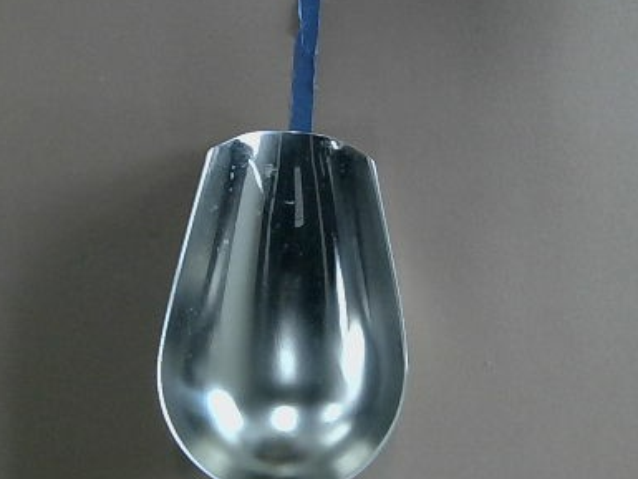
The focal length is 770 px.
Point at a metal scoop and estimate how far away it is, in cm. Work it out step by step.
Pixel: (282, 355)
Edges: (161, 348), (402, 397)
Apparent size = sqrt((402 - 161)^2 + (397 - 348)^2) = 246 px
Actual size: about 9.8 cm
Distance = focal length * actual size / apparent size = 770 * 9.8 / 246 = 30.7 cm
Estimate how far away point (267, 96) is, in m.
0.338
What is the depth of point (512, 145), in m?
0.336
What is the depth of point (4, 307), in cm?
34.0
